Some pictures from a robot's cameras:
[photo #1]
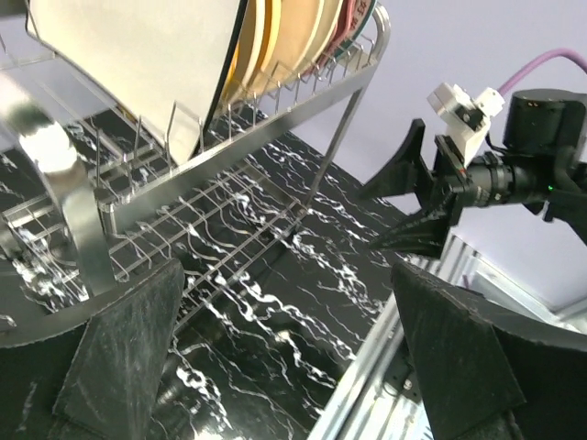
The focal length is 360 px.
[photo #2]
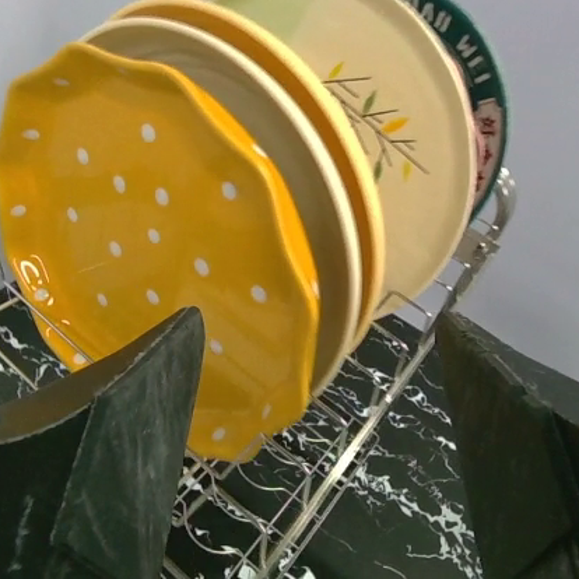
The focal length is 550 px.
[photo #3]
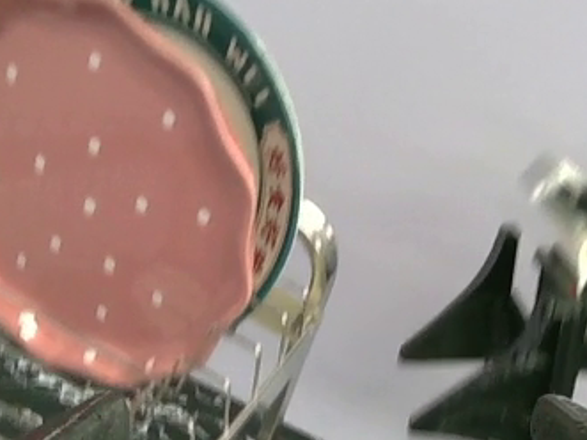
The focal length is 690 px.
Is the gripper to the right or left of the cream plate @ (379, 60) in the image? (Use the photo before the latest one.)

left

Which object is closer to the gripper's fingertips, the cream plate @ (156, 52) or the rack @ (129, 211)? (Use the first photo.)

the rack

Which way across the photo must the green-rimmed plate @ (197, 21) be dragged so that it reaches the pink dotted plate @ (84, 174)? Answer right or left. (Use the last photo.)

left

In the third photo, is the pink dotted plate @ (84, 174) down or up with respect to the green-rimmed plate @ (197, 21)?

down

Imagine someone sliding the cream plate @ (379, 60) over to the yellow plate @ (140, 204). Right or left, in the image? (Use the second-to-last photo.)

left

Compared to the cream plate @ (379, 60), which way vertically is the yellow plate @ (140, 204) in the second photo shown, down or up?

down

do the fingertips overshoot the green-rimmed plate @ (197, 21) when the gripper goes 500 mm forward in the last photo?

yep

